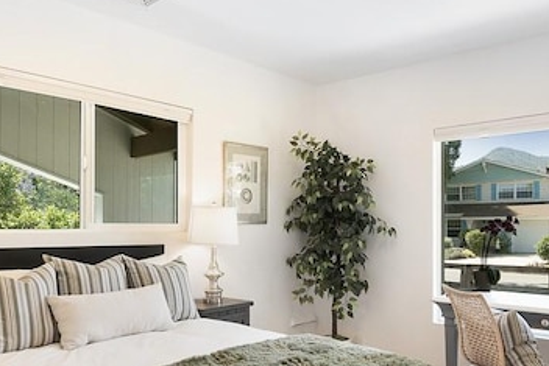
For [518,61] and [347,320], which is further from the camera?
[347,320]

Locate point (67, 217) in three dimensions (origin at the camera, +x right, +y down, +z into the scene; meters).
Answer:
(-1.24, 0.21, 3.18)

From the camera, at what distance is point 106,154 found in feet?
11.2

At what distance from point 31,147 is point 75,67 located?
53 centimetres

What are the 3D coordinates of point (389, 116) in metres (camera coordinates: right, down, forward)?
(0.92, -0.53, 4.37)

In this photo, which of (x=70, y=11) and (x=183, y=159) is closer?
(x=70, y=11)

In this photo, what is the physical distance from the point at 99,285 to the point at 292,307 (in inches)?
85.2

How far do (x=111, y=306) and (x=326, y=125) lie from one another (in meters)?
2.79

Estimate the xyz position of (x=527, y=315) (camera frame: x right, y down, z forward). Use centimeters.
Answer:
(148, 78, 308)

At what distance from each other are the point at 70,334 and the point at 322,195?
2.40 m

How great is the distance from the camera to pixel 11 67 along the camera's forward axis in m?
2.90

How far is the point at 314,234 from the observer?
14.2 ft

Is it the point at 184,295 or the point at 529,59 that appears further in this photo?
the point at 529,59

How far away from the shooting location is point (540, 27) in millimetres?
3491

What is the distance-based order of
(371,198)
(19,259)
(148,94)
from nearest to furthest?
(19,259), (148,94), (371,198)

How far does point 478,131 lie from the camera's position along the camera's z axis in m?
3.88

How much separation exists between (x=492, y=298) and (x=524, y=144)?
3.76ft

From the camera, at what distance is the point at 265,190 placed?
436cm

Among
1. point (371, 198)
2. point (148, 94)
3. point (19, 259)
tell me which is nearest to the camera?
point (19, 259)

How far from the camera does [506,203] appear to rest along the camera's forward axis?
3910mm

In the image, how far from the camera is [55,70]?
3.09m

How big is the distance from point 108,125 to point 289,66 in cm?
159

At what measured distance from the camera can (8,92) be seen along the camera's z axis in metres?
2.97
